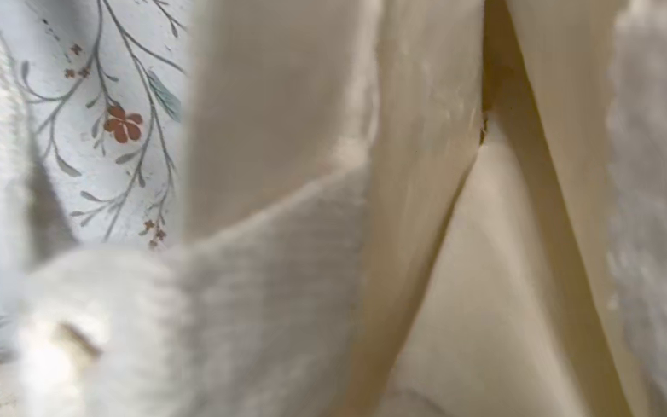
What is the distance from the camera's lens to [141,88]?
0.281 m

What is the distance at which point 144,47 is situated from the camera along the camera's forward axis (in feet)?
0.935

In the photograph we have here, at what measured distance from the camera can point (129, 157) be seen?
10.81 inches

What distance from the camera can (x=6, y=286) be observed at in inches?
9.77

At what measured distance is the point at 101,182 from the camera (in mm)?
269

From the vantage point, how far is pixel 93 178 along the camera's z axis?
26.8 centimetres

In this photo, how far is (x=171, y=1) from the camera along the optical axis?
0.962 ft

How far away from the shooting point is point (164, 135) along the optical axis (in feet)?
0.927

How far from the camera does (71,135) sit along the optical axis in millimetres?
267

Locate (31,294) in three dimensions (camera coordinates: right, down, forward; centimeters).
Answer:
(-2.7, 0.7, 6.1)
